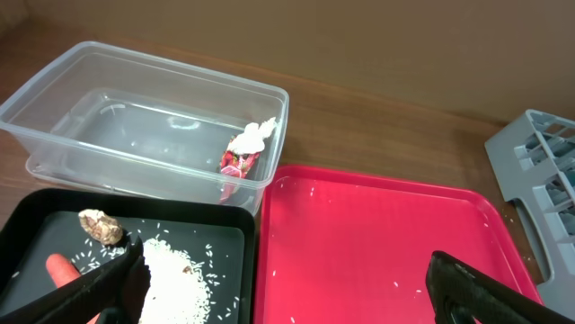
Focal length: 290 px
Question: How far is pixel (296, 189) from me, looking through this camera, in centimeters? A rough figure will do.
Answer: 46 cm.

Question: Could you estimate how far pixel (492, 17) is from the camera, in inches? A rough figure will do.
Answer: 20 in.

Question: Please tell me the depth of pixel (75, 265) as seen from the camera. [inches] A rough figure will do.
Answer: 13 in.

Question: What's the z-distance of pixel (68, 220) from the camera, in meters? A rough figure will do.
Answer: 0.36 m.

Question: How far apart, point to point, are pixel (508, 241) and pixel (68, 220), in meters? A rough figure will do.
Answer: 0.64 m.

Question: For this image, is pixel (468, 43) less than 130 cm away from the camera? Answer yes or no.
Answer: Yes.

